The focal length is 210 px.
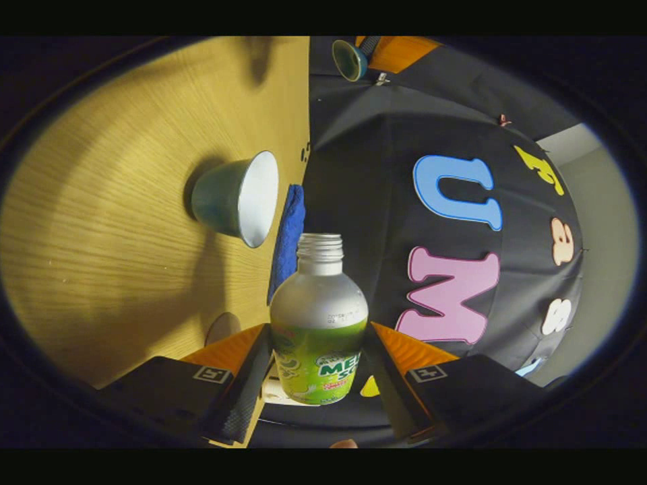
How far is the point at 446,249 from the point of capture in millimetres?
472

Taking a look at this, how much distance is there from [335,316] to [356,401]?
580 millimetres

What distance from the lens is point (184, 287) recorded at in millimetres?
122

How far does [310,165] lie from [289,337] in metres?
0.575

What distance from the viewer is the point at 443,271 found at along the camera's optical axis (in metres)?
0.464

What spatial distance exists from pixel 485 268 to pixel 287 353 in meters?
0.599

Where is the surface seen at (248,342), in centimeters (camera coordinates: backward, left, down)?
(-10.4, 4.6, 6.8)

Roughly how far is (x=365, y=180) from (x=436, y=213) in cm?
22.1

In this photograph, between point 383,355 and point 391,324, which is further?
point 391,324

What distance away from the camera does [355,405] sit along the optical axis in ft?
1.316

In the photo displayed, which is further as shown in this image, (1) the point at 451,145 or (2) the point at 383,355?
(1) the point at 451,145

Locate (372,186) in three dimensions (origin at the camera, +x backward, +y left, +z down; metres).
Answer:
(-0.530, -0.134, -0.175)

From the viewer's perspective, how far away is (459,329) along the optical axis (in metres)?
0.425

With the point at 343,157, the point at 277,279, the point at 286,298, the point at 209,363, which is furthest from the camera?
the point at 343,157

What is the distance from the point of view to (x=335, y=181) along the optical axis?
1.815 feet

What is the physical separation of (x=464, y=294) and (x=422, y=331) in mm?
171

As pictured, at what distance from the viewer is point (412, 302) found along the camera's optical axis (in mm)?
467

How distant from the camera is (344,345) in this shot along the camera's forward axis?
0.107 m

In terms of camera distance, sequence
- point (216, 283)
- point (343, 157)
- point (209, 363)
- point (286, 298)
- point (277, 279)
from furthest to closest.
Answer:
point (343, 157) → point (277, 279) → point (216, 283) → point (286, 298) → point (209, 363)

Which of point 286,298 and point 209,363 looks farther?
point 286,298

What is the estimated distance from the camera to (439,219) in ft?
1.576

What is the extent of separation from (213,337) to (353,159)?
58.6 centimetres

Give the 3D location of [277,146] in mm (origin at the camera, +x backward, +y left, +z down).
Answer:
(-277, 69, -172)
